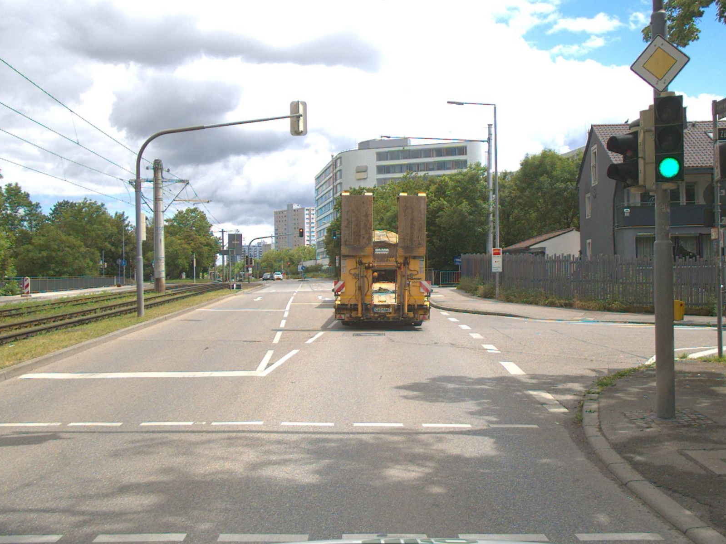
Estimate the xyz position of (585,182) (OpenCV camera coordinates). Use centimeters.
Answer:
(1335, -510, 4358)

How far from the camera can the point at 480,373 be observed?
11181 millimetres

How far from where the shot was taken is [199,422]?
24.2 feet

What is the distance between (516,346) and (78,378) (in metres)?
8.71

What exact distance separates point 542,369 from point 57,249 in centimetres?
7380

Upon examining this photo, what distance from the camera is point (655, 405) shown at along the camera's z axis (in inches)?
307

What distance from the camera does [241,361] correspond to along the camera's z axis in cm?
1231

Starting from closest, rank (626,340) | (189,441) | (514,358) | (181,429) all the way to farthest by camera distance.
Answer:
(189,441) < (181,429) < (514,358) < (626,340)

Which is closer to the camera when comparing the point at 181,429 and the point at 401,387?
the point at 181,429

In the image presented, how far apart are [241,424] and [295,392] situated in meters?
1.85

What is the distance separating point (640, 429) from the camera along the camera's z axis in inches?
271

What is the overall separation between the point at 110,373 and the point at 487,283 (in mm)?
24325

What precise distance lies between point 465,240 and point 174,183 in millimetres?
21618

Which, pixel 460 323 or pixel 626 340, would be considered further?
pixel 460 323

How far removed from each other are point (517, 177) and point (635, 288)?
28125 millimetres

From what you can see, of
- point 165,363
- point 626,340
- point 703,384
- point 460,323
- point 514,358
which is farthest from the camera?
point 460,323

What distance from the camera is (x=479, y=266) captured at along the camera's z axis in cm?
3690

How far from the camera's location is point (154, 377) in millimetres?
10386

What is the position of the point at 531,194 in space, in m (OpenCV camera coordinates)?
(12.30, -5.39, 53.21)

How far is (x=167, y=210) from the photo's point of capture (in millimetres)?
49304

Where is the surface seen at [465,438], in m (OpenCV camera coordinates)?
(0.95, 1.47, 6.79)

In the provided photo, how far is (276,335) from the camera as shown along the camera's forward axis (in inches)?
684

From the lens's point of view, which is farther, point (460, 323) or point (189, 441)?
point (460, 323)
